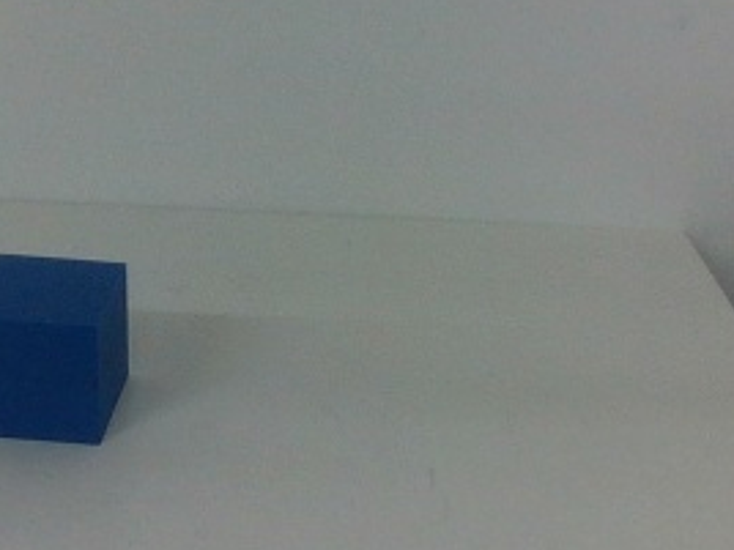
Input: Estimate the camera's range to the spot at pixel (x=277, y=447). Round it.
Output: 46 centimeters
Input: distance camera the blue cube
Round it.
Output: 43 centimeters
